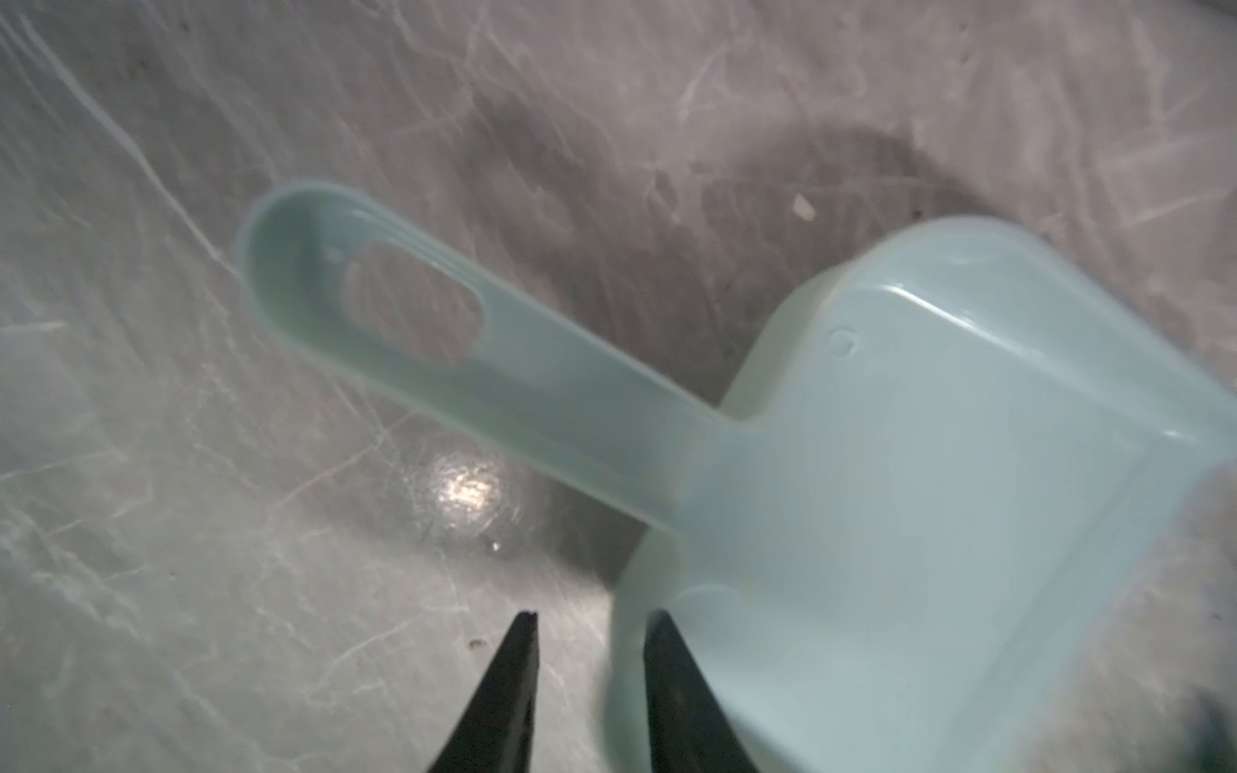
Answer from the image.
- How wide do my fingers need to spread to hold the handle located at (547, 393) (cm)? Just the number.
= 3.5
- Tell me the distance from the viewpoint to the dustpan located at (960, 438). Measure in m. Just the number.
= 0.099
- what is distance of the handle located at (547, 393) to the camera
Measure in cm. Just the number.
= 10.1
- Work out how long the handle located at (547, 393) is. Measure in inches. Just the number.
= 4.6
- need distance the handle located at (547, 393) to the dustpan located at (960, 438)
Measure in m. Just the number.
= 0.096
